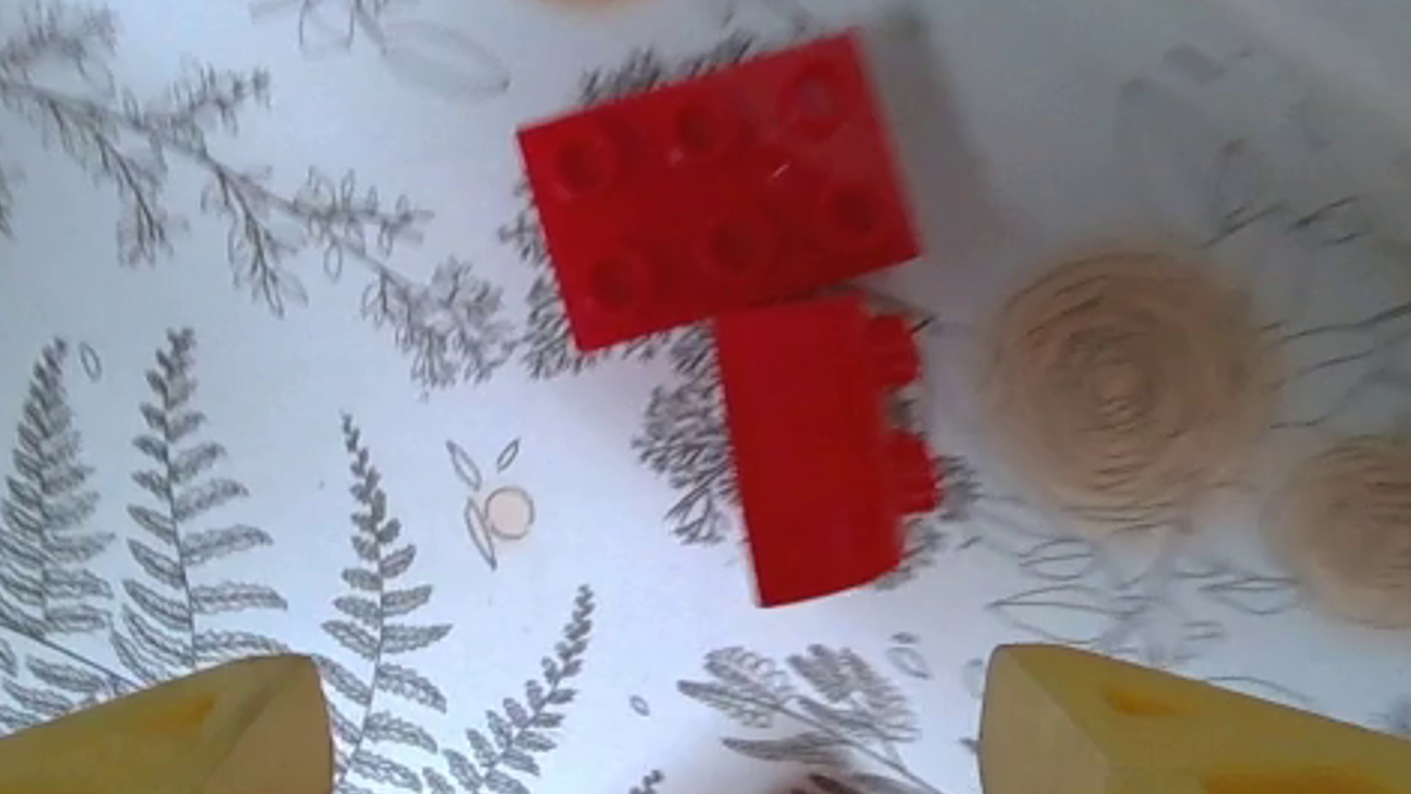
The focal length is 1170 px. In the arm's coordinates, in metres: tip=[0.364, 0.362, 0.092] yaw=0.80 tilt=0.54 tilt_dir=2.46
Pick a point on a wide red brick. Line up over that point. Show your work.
Wide red brick: at (717, 184)
Spot straight below the gripper: (680, 556)
Error right in the image ≈ 0.007 m
Error up in the image ≈ 0.052 m
Image right, in the arm's axes = (cos(yaw), sin(yaw)) = (cos(0.80), sin(0.80)) = (0.697, 0.717)
Image up, in the arm's axes = (-sin(yaw), cos(yaw)) = (-0.717, 0.697)
Move = error right * image right + error up * image up = 0.007 * (0.697, 0.717) + 0.052 * (-0.717, 0.697) = (-0.032, 0.041) m
New position = tip + move = (0.364, 0.362) + (-0.032, 0.041) = (0.332, 0.403) m
Distance to move = sqrt((-0.032)^2 + 0.041^2) = 0.052 m
Lined up before moving (within 0.02 m)? 0.052 >= 0.02, so no
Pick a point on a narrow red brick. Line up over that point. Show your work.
Narrow red brick: at (831, 444)
Spot straight below the gripper: (680, 556)
Error right in the image ≈ 0.021 m
Error up in the image ≈ 0.017 m
Image right, in the arm's axes = (cos(yaw), sin(yaw)) = (cos(0.80), sin(0.80)) = (0.697, 0.717)
Image up, in the arm's axes = (-sin(yaw), cos(yaw)) = (-0.717, 0.697)
Move = error right * image right + error up * image up = 0.021 * (0.697, 0.717) + 0.017 * (-0.717, 0.697) = (0.002, 0.027) m
New position = tip + move = (0.364, 0.362) + (0.002, 0.027) = (0.366, 0.389) m
Distance to move = sqrt(0.002^2 + 0.027^2) = 0.027 m
Lined up before moving (within 0.02 m)? 0.027 >= 0.02, so no
